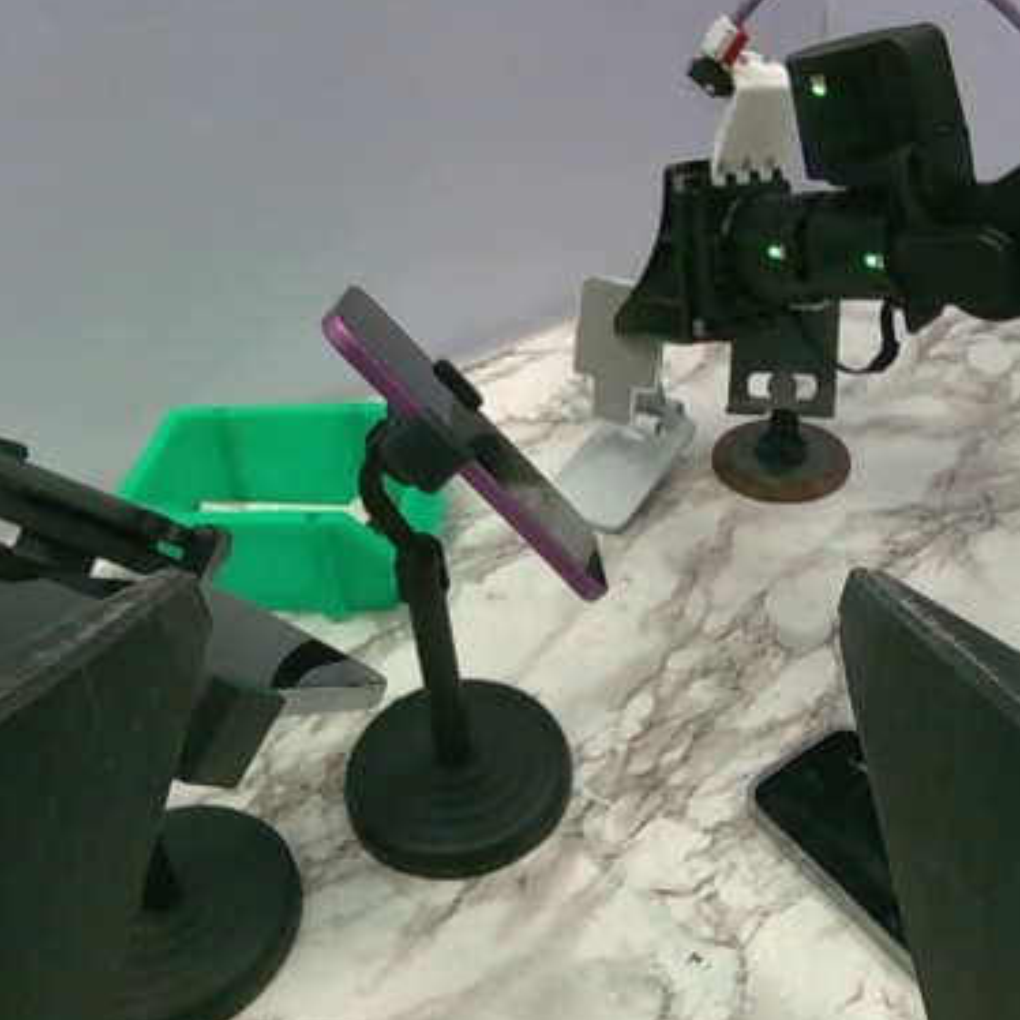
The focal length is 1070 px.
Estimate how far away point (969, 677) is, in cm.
10.2
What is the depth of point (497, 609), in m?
0.635
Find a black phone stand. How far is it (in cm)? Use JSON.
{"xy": [462, 773], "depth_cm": 51.5}
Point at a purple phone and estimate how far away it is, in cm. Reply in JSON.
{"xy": [364, 336], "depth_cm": 37.6}
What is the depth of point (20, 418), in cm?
69.1
